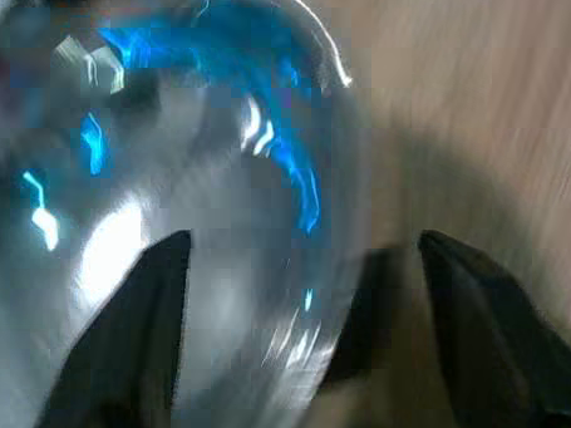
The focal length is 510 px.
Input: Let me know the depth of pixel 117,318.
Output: about 74mm
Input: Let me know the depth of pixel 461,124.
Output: about 140mm
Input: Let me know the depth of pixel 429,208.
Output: about 130mm
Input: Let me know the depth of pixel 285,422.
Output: about 78mm
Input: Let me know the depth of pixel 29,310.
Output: about 156mm
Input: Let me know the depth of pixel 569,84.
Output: about 136mm
